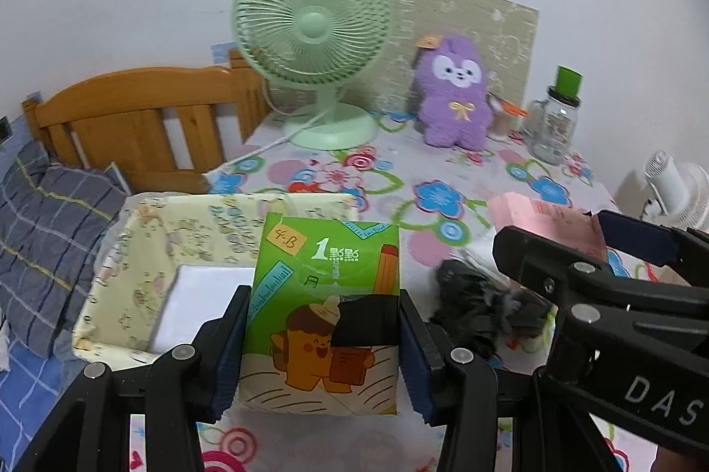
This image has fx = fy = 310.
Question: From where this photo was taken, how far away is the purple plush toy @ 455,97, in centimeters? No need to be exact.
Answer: around 47cm

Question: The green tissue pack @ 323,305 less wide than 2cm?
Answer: nope

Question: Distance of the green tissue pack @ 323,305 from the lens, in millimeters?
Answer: around 98mm

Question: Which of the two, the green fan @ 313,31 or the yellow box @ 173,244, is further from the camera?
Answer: the green fan

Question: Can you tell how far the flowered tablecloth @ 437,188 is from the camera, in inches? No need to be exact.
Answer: around 16in

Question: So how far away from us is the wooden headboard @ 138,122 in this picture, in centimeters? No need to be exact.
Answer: around 71cm

